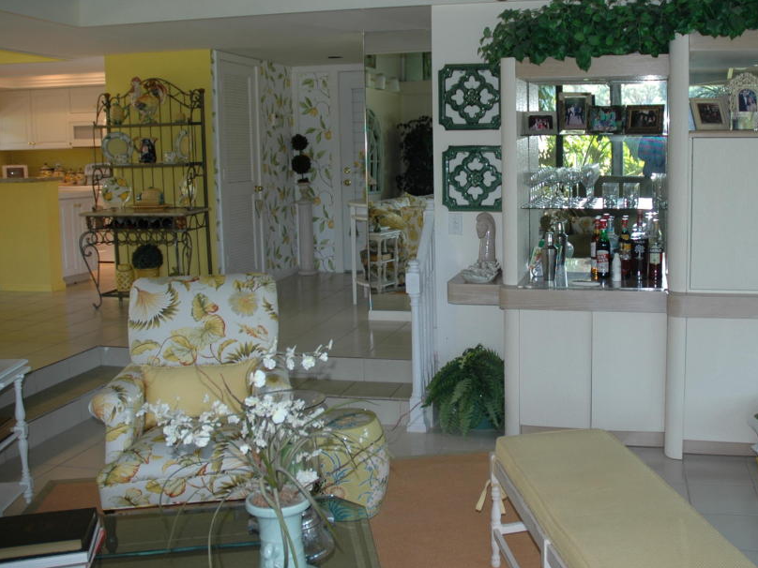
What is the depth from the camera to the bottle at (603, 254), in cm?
443.7
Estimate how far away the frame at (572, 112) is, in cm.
433.5
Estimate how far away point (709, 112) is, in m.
3.999
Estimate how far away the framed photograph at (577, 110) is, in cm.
433.5
